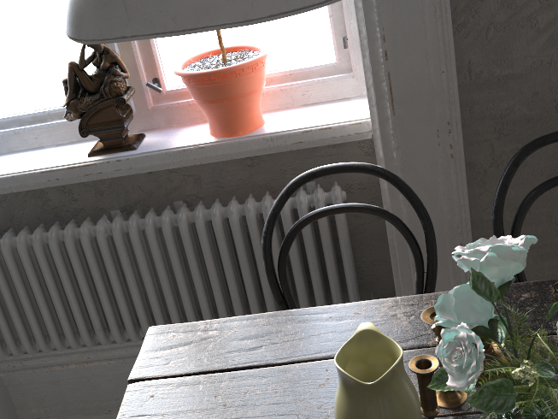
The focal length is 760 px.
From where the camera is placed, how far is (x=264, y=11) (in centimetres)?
65

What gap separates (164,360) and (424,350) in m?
0.51

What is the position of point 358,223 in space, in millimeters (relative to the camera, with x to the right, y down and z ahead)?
(232, 41, 2212)

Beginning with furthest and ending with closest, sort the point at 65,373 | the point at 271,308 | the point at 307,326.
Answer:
the point at 65,373 > the point at 271,308 > the point at 307,326

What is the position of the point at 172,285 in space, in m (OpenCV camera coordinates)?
(-0.32, 0.23, 2.27)

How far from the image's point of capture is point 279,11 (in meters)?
0.65

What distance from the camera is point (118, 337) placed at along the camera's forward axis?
7.61 ft

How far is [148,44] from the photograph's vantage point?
2.20 meters

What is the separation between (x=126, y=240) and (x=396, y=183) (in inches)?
35.1

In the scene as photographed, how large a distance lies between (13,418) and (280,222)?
46.1 inches

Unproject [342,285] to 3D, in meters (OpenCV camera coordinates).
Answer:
(0.19, 0.23, 2.31)

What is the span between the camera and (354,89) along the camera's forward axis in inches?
86.3

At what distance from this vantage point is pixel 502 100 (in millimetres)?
1802

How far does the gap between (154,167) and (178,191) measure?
0.37ft

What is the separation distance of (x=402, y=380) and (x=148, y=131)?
1.38 metres

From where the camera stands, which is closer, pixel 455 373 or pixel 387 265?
pixel 455 373

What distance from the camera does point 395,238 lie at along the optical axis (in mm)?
1955

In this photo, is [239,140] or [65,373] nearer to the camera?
[239,140]

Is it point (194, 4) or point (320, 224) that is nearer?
point (194, 4)

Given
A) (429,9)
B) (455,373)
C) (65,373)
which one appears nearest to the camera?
(455,373)

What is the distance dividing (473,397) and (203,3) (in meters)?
0.48

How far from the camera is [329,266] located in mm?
2157

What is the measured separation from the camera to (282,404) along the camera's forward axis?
4.31ft
